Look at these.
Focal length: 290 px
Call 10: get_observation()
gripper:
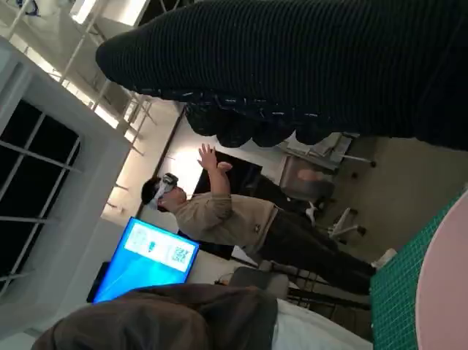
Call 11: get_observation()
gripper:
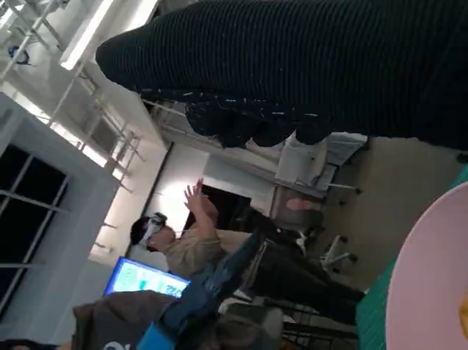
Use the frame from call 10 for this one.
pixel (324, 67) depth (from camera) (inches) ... 3.0
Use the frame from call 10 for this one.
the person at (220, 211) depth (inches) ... 51.5
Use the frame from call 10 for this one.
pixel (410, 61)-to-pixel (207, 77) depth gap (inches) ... 0.9
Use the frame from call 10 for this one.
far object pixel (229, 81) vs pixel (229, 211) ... pixel (229, 211)
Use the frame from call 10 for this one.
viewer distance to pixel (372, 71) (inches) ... 2.8
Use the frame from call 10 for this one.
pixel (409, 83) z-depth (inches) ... 2.7
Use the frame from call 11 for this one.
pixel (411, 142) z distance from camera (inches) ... 88.2
